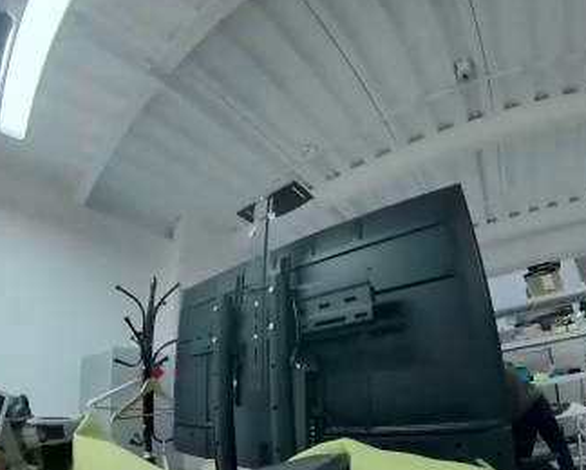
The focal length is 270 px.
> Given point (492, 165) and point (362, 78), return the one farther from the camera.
point (492, 165)
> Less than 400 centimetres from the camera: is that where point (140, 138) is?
Yep.
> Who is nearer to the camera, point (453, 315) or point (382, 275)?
point (453, 315)
